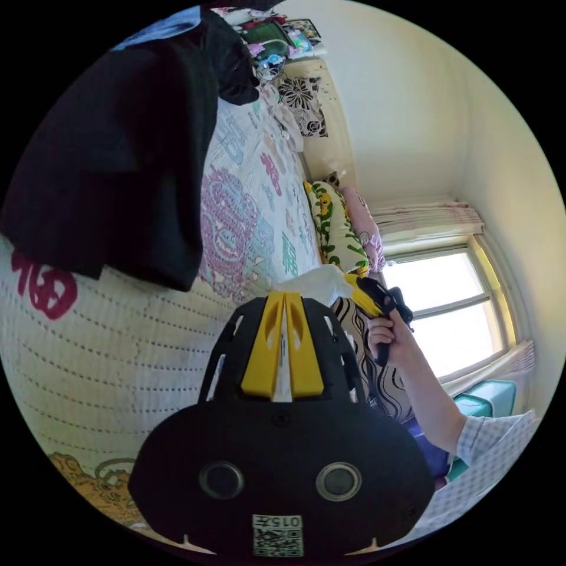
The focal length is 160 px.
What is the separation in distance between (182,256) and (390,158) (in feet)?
7.320

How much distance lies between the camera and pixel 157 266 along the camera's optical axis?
0.204ft

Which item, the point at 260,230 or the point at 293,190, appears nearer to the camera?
the point at 260,230

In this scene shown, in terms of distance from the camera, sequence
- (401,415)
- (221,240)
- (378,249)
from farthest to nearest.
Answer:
(378,249) > (401,415) > (221,240)

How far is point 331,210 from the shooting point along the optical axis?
1127 millimetres

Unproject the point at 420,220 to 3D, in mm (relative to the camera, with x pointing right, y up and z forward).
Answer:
(1553, 786, 1439)

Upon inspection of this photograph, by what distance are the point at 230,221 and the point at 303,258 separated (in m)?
0.331

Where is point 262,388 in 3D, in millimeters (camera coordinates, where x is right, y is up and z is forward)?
(-10, -41, 60)

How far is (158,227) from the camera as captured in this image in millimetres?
61

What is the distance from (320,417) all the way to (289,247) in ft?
1.120

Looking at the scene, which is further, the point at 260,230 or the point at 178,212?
the point at 260,230

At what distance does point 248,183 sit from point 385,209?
2.091m

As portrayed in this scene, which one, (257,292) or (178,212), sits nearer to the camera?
(178,212)

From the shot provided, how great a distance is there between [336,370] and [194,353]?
93 mm

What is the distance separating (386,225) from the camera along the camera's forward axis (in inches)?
62.83

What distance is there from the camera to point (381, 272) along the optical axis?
59.12 inches

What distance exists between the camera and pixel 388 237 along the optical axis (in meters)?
1.556

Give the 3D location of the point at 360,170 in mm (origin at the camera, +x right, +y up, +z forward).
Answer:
(846, 1349, 1478)

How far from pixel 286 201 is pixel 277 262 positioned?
24.7 centimetres

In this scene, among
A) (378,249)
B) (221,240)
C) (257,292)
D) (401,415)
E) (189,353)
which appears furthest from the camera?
(378,249)

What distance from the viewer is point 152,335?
0.074m

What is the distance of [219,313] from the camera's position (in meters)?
0.130

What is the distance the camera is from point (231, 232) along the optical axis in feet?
0.535
